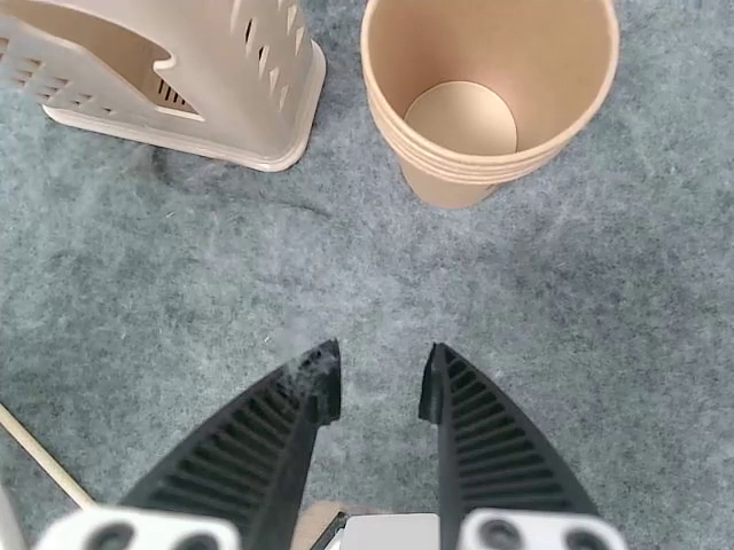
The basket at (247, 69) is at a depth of 0.185 m.
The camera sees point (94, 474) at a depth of 0.257 m.
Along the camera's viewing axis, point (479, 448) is 0.095 m out.
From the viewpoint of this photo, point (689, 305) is 0.240 m away.
